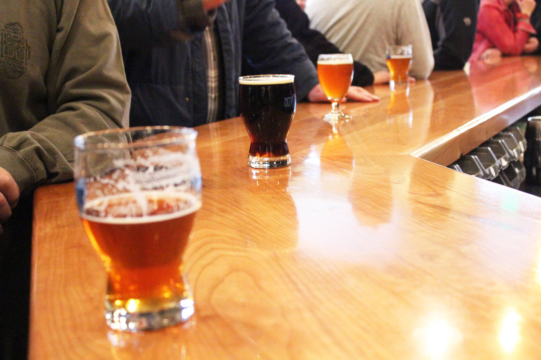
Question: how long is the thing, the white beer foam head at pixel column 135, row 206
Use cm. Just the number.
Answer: 8.3

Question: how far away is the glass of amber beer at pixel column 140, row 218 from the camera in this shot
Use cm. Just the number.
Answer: 54.7

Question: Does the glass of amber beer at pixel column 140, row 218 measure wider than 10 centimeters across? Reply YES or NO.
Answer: NO

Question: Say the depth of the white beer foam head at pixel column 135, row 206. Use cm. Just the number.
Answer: 55.2

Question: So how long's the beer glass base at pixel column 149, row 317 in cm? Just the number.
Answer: 6.0

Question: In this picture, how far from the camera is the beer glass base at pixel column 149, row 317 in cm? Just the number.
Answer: 55.8

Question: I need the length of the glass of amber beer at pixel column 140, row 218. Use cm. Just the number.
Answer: 14.0

